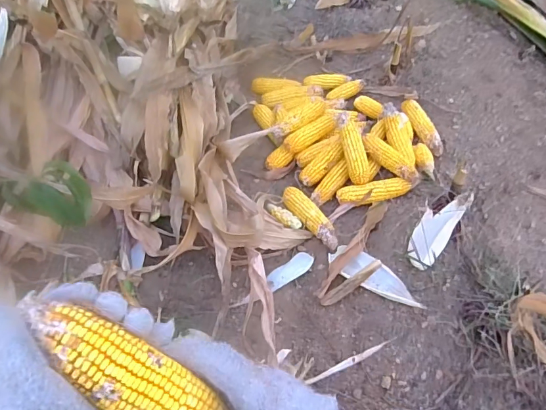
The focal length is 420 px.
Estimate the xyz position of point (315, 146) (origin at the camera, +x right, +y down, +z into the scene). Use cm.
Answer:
(10.9, -14.9, 106.1)

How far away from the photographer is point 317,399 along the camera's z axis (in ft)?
0.941

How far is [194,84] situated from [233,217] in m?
0.385

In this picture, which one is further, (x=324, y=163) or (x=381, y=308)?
(x=324, y=163)

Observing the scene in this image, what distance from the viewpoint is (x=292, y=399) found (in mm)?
279

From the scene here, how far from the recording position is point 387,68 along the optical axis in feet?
3.930

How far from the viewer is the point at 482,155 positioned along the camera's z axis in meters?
0.995

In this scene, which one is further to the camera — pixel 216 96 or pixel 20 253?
pixel 216 96

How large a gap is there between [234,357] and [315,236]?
66.2cm

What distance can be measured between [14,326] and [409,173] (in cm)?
85.7

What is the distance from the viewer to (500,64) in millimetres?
1247

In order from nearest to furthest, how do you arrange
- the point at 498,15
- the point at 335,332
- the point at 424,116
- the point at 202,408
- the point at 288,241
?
1. the point at 202,408
2. the point at 335,332
3. the point at 288,241
4. the point at 424,116
5. the point at 498,15

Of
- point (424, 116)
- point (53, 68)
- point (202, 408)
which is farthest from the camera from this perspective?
point (53, 68)

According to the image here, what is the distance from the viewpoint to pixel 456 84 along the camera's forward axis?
1155 mm

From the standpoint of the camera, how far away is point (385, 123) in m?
1.048

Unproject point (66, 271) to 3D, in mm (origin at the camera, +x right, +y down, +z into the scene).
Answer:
(-467, 152, 956)

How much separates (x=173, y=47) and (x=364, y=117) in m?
0.538

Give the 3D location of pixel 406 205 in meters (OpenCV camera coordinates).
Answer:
(0.314, 0.003, 0.973)

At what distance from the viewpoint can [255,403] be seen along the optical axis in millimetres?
281

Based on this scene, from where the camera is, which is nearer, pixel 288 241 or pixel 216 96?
pixel 288 241

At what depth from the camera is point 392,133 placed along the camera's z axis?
103.0 cm

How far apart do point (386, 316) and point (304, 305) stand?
6.68 inches

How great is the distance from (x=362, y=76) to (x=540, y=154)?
515mm
